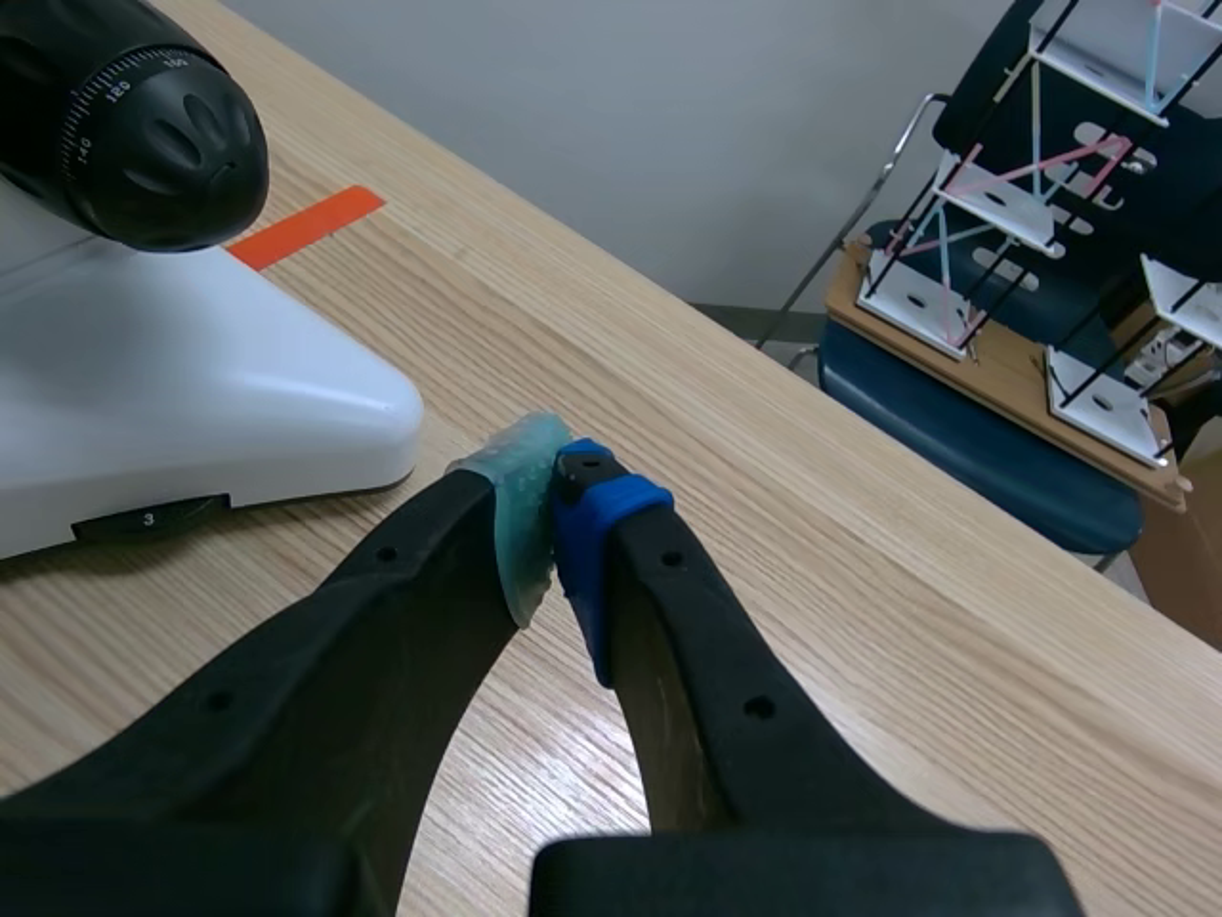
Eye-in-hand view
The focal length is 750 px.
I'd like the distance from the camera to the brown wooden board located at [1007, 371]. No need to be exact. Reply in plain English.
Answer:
The brown wooden board located at [1007, 371] sits about 1027mm away.
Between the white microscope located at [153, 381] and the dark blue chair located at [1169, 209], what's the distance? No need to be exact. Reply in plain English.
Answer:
Roughly 1128mm.
